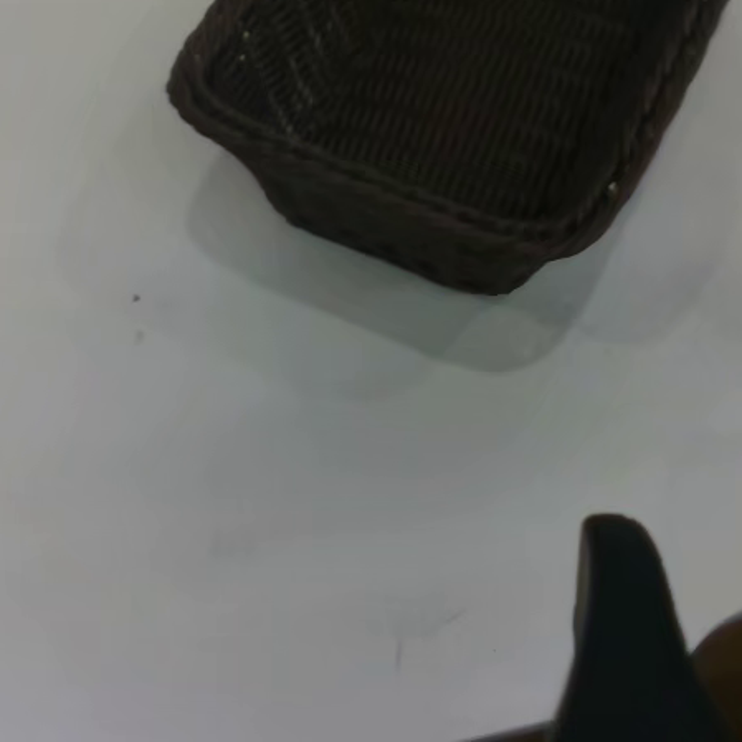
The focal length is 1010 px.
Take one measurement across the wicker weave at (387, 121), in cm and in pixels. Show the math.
True size ≈ 19.2 cm
Opposite edges: (189, 121), (668, 121)
Apparent size = 668 − 189 = 479 px
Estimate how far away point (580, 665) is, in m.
0.093
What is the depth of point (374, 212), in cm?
40.4
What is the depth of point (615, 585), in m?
0.106
